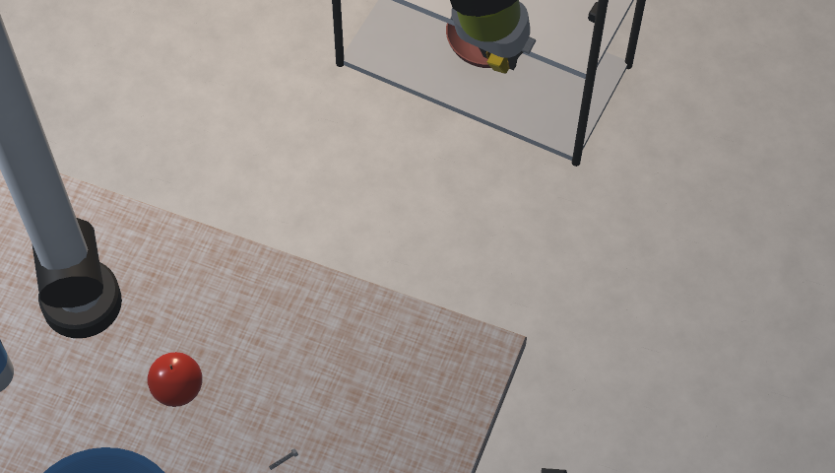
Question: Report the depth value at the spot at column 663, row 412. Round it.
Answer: Around 3.0 m.

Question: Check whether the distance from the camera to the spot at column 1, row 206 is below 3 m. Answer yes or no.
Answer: Yes.

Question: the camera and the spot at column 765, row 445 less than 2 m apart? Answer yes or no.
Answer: No.

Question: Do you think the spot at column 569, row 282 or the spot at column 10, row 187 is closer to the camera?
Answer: The spot at column 10, row 187.

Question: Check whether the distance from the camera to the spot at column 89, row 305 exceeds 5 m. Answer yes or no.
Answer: No.

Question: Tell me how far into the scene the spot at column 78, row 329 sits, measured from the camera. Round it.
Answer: Around 2.1 m.

